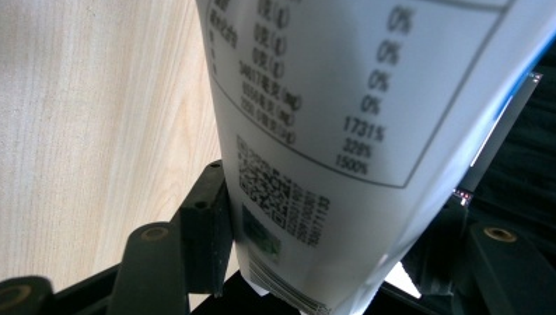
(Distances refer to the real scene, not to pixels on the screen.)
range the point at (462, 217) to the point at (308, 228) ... 0.04 m.
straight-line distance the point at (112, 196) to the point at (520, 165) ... 2.34 m.
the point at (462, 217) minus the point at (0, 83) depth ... -0.05 m.
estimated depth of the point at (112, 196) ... 0.20 m.
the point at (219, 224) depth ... 0.08 m.
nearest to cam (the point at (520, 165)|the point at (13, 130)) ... The point at (13, 130).
